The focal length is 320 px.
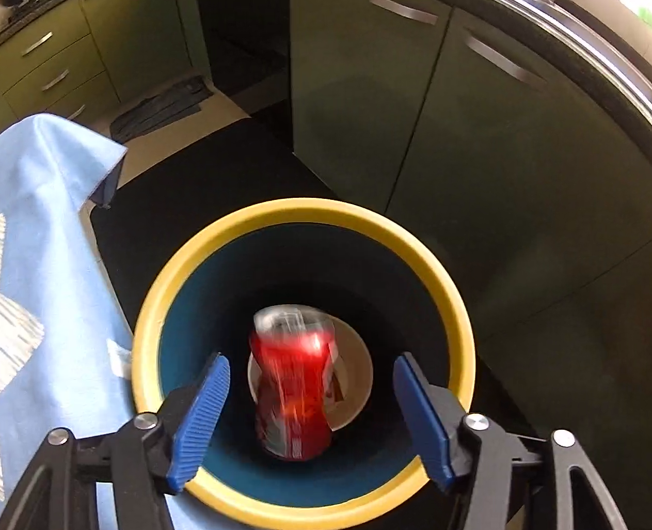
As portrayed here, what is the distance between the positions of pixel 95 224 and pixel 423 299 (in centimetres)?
115.6

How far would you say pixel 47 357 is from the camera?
130 mm

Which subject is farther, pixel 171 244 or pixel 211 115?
pixel 211 115

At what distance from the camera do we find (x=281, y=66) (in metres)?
0.741

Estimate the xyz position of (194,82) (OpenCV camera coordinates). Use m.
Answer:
(-0.644, -0.924, 1.307)

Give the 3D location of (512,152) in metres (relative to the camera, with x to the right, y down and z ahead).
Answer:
(0.279, -0.170, 0.395)

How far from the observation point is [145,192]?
993mm

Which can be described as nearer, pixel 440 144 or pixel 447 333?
pixel 447 333

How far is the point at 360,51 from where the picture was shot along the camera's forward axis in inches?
19.93

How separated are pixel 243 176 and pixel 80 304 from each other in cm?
93.0

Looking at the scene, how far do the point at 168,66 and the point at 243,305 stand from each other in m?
1.491

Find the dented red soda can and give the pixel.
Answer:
(293, 387)

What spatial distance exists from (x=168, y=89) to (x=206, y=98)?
0.266m

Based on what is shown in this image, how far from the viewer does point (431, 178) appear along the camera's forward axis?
58.3 centimetres

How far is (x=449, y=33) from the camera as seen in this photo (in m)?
0.345

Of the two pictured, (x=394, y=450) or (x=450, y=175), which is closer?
(x=394, y=450)

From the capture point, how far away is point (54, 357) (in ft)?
0.433

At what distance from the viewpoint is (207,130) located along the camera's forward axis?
1142 mm

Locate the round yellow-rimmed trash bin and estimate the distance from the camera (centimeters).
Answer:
(463, 351), 19.4 centimeters
